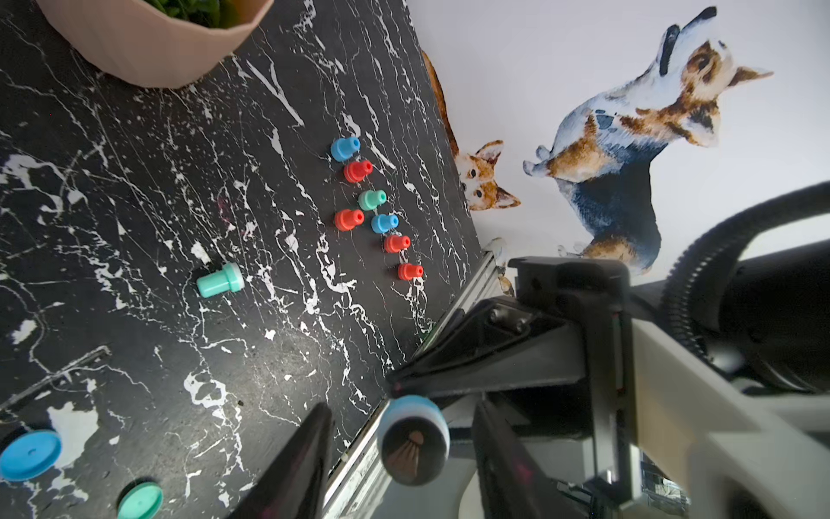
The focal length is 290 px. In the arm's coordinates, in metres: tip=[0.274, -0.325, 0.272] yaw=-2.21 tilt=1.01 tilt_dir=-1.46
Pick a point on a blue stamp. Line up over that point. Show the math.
Blue stamp: at (413, 441)
Spot straight below the gripper: (188, 344)
Error right in the picture ≈ 0.014 m
Error up in the picture ≈ -0.013 m
Picture right, in the arm's axes = (cos(yaw), sin(yaw)) = (cos(-2.21), sin(-2.21)) = (-0.597, -0.803)
Picture up, in the arm's axes = (-sin(yaw), cos(yaw)) = (0.803, -0.597)
Move = error right × picture right + error up × picture up = 0.014 × (-0.597, -0.803) + (-0.013) × (0.803, -0.597) = (-0.019, -0.003) m
New position = tip + move = (0.274, -0.325) + (-0.019, -0.003) = (0.255, -0.328) m
Length of the move = √((-0.019)² + (-0.003)²) = 0.019 m
Lined up before moving (within 0.02 m)? 0.019 < 0.02, so yes
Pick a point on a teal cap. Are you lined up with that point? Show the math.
Teal cap: at (138, 500)
Spot straight below the gripper: (188, 344)
Error right in the picture ≈ -0.022 m
Error up in the picture ≈ -0.109 m
Picture right, in the arm's axes = (cos(yaw), sin(yaw)) = (cos(-2.21), sin(-2.21)) = (-0.597, -0.803)
Picture up, in the arm's axes = (-sin(yaw), cos(yaw)) = (0.803, -0.597)
Move = error right × picture right + error up × picture up = -0.022 × (-0.597, -0.803) + (-0.109) × (0.803, -0.597) = (-0.074, 0.083) m
New position = tip + move = (0.274, -0.325) + (-0.074, 0.083) = (0.200, -0.242) m
Length of the move = √((-0.074)² + 0.083²) = 0.111 m
Lined up (within 0.02 m)? 0.111 ≥ 0.02, so no
